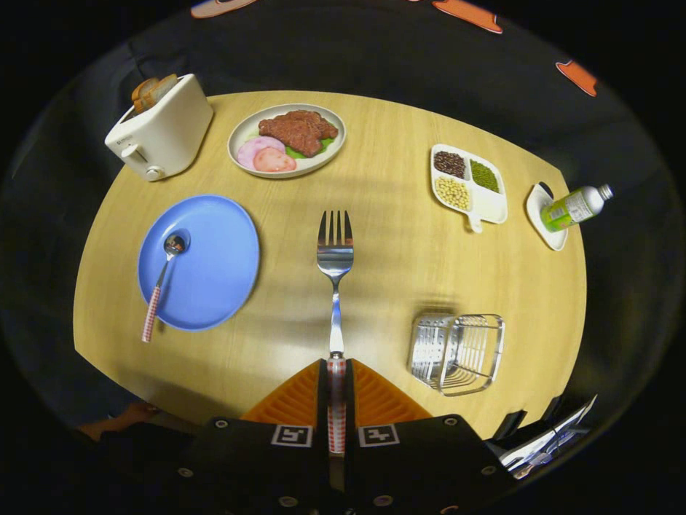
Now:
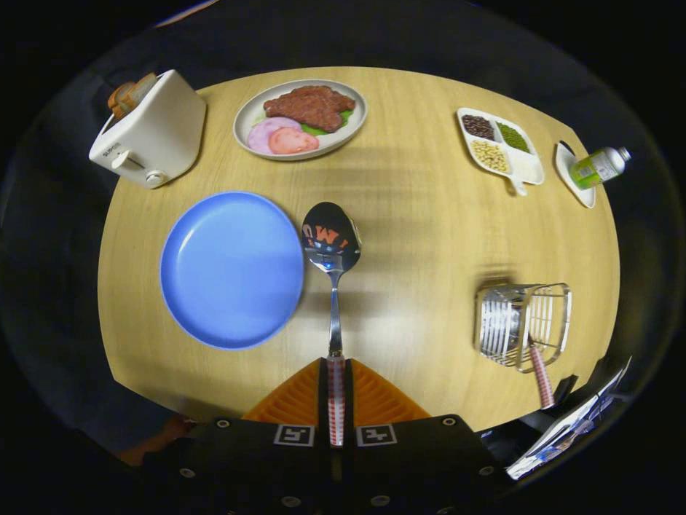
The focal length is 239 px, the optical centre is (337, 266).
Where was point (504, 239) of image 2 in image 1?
[451, 270]
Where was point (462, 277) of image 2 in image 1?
[401, 303]
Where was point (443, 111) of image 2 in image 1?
[420, 145]
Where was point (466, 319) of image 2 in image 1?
[401, 342]
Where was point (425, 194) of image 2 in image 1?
[380, 222]
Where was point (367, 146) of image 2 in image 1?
[338, 173]
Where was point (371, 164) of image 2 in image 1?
[336, 190]
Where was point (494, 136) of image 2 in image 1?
[463, 174]
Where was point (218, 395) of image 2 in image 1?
[164, 376]
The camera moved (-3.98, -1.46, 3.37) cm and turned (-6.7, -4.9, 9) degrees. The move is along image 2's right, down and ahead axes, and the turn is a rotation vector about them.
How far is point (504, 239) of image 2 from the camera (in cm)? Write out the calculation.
Match in image 1: (451, 270)
Lens distortion: too large to triangulate
Estimated depth ≈ 26.8 cm
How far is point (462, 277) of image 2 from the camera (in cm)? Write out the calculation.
Match in image 1: (401, 303)
Lens distortion: too large to triangulate
Estimated depth ≈ 26.8 cm
